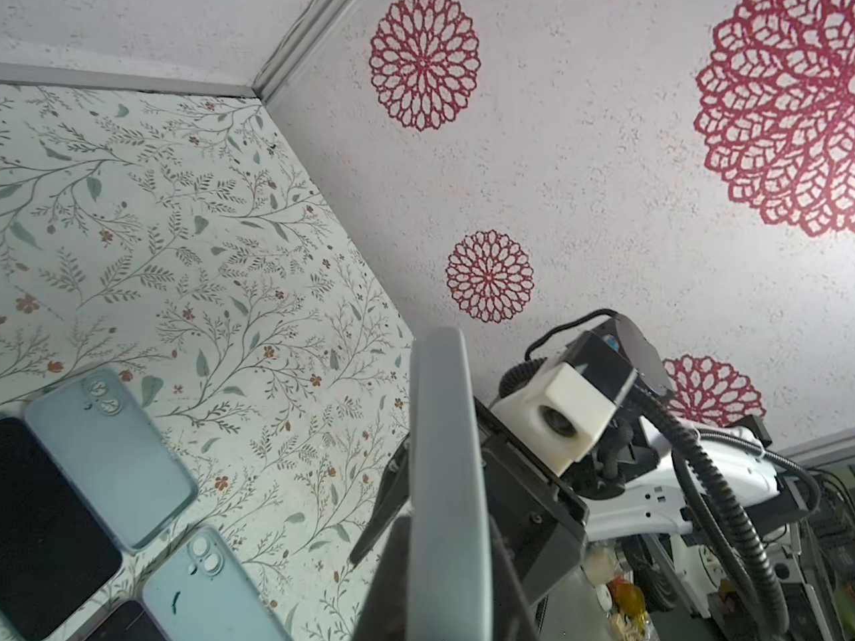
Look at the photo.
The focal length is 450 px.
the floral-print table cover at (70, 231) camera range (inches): 18
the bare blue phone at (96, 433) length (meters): 0.14
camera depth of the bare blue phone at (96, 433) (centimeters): 39
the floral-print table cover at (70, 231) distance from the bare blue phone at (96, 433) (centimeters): 20
